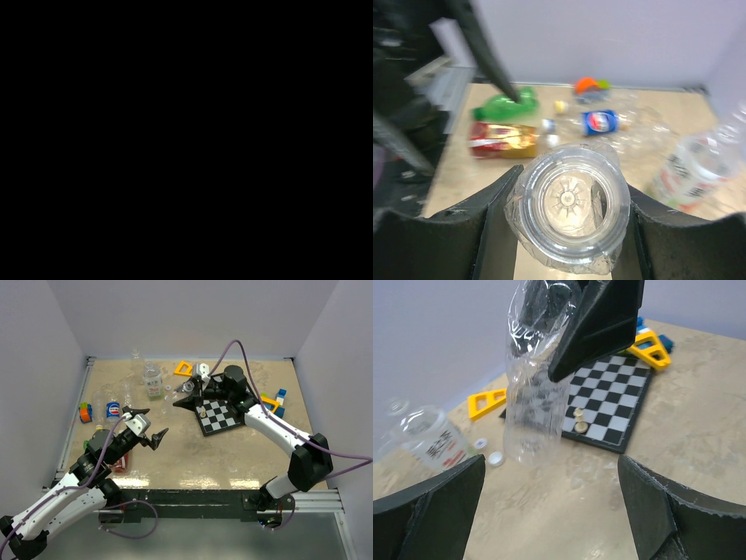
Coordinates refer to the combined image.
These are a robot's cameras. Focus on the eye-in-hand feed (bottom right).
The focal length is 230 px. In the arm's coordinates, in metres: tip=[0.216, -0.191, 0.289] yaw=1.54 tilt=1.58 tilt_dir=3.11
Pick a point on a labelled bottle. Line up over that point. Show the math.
Labelled bottle: at (428, 440)
Going straight down, the gripper lands at: (593, 556)
Error right in the picture ≈ -0.236 m
Error up in the picture ≈ 0.144 m
Picture right, in the arm's axes = (cos(yaw), sin(yaw)) = (cos(1.54), sin(1.54)) = (0.031, 1.000)
Picture up, in the arm's axes = (-sin(yaw), cos(yaw)) = (-1.000, 0.031)
Move = error right × picture right + error up × picture up = -0.236 × (0.031, 1.000) + 0.144 × (-1.000, 0.031) = (-0.151, -0.232) m
New position = tip + move = (0.216, -0.191) + (-0.151, -0.232) = (0.065, -0.423) m
Length of the move = √((-0.151)² + (-0.232)²) = 0.277 m
Lined up to begin with (within 0.02 m)? 0.277 ≥ 0.02, so no
